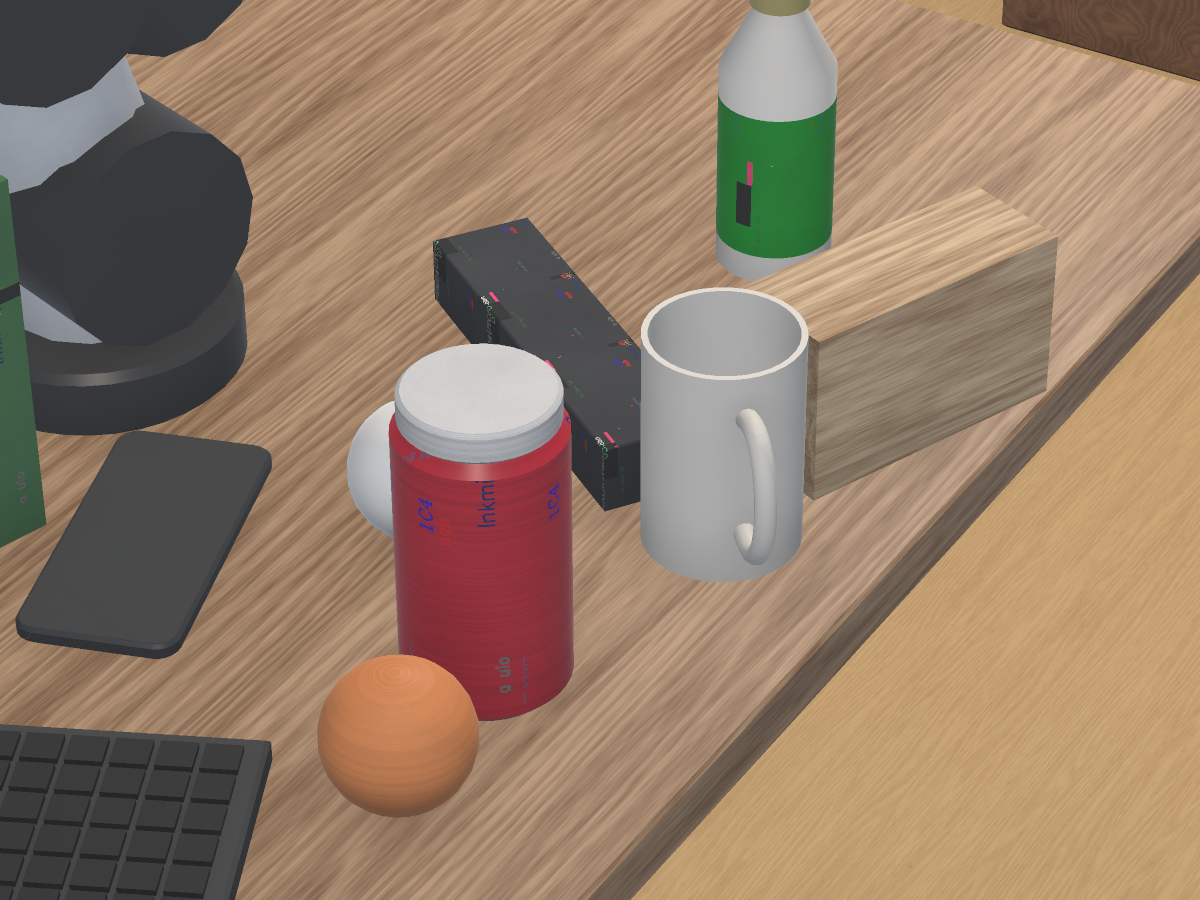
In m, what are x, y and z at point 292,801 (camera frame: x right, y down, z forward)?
(-0.128, 0.146, 1.562)

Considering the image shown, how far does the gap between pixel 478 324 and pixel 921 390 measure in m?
0.225

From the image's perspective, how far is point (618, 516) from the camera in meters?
1.724

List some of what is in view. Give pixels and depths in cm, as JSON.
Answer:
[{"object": "phone", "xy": [145, 545], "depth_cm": 169.4}, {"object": "block", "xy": [919, 332], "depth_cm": 172.4}]

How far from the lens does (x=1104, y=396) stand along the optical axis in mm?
3102

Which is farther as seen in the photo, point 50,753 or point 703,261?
point 703,261

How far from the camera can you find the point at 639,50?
81.85 inches

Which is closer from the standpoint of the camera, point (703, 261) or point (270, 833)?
point (270, 833)

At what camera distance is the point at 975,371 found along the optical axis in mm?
1764

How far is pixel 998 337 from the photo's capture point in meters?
1.763

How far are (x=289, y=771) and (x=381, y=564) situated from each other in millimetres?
147

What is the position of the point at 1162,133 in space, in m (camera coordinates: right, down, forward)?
(0.300, -0.169, 2.003)

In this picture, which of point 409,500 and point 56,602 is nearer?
point 409,500

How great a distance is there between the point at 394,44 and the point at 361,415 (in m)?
0.361

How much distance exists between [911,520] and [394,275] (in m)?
0.323

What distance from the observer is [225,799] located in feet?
5.044

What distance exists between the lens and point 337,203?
194.9 cm

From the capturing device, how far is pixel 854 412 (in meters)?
1.722
